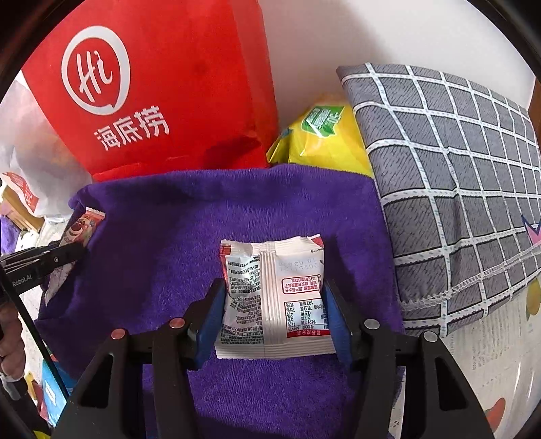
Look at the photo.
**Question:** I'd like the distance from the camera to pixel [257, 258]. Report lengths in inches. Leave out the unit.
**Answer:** 4.5

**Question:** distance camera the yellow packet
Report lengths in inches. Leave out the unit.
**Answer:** 6.0

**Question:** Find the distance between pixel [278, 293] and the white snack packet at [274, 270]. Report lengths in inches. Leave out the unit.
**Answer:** 0.5

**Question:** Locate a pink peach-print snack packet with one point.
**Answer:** not in view

